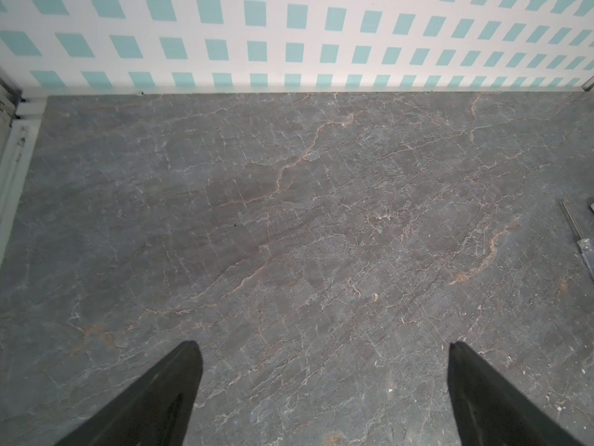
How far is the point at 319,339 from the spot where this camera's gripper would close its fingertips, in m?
0.197

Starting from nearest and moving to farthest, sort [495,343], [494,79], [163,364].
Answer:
1. [163,364]
2. [495,343]
3. [494,79]

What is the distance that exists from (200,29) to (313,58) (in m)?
0.175

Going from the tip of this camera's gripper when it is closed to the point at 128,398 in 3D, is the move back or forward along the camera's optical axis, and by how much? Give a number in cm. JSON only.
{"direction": "back", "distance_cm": 2.3}

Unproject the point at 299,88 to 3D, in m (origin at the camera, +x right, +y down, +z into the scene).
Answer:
(0.008, -0.237, 0.464)

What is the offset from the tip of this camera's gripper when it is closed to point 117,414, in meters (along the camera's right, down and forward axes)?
(-0.053, -0.004, -0.027)

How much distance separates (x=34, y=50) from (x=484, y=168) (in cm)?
68.4

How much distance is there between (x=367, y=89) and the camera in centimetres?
48.7

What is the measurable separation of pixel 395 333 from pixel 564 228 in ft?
1.150

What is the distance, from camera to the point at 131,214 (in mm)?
317

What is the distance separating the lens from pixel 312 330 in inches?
11.08

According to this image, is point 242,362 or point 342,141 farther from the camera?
point 342,141

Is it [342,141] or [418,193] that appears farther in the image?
[342,141]

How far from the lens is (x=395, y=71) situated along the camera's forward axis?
18.15 inches

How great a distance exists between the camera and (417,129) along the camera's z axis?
41.8cm

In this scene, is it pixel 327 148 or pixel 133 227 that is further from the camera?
pixel 327 148

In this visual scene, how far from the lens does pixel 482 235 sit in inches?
13.66

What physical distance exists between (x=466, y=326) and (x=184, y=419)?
0.327 m

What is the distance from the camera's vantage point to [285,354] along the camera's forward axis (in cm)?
27.1

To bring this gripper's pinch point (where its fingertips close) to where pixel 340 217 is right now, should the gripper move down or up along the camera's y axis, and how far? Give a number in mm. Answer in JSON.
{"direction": "up", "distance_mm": 56}

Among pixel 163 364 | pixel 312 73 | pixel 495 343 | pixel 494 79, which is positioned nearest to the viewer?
pixel 163 364

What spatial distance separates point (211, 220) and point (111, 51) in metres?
0.277

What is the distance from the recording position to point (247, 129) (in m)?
0.382

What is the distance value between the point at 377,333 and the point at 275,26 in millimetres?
422

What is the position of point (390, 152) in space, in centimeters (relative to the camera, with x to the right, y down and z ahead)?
(15.5, -10.8, 39.2)

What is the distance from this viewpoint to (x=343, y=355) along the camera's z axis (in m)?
0.273

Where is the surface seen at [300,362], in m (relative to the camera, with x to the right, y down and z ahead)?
(0.005, 0.137, 0.268)
